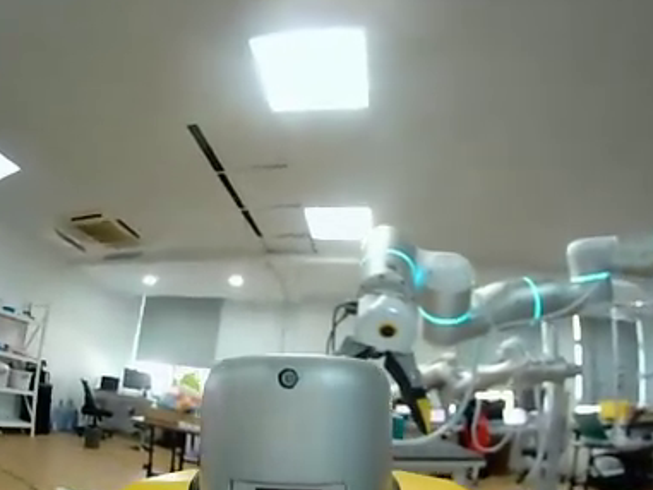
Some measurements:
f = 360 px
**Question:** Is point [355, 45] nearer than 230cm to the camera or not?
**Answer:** Yes.

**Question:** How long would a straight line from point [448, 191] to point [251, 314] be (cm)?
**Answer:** 361.6cm.

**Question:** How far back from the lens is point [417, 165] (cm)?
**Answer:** 266.4cm.

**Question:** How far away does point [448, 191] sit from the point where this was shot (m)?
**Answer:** 2.904m.

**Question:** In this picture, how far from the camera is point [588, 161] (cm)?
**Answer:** 221.5cm.

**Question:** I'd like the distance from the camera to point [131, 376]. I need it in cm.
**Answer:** 495.6cm.

